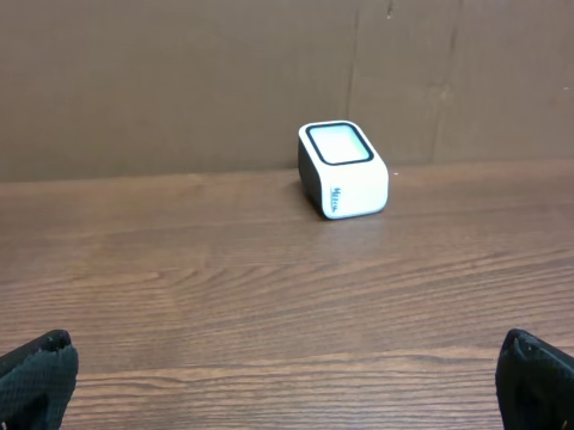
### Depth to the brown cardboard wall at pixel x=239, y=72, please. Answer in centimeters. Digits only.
56.4

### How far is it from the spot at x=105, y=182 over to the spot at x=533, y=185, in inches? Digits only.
25.0

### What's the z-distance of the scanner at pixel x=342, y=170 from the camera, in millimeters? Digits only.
470

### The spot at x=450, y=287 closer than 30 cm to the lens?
nope

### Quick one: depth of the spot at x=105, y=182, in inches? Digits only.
22.9

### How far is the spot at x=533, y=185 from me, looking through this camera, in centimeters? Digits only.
57.9

